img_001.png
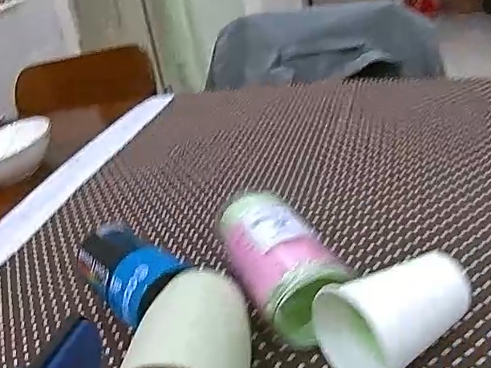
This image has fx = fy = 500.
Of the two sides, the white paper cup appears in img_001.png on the right.
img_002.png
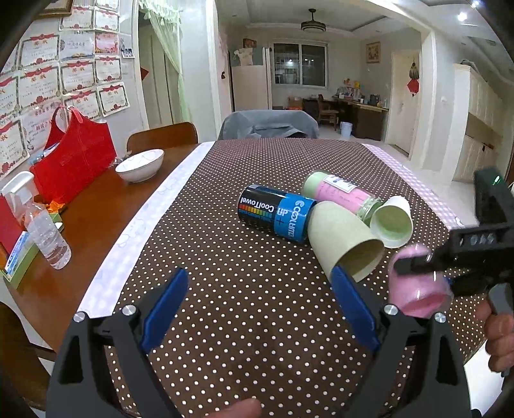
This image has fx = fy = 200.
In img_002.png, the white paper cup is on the right.
